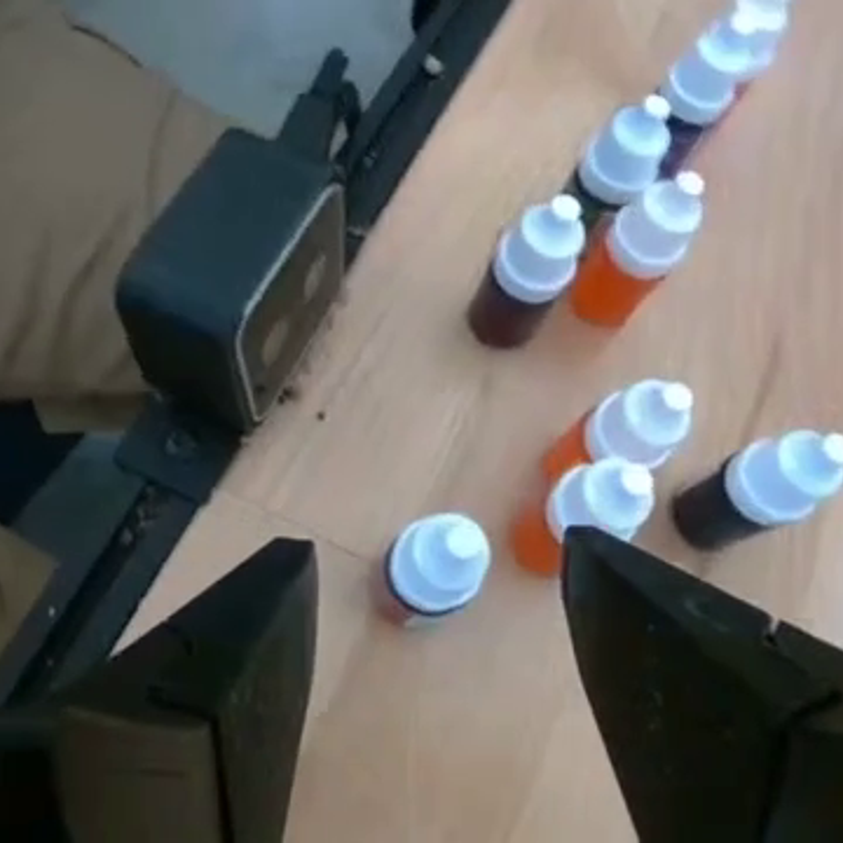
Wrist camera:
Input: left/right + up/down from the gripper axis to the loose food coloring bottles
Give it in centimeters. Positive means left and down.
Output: [-4.3, -0.4]
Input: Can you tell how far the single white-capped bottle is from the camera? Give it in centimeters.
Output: 13.4
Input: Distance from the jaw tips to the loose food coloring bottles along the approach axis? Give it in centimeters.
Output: 4.3
